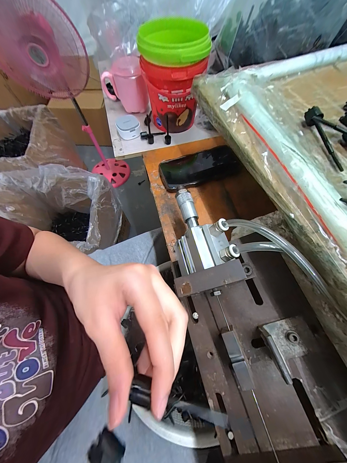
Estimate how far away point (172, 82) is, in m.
0.295
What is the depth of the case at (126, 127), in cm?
39.6
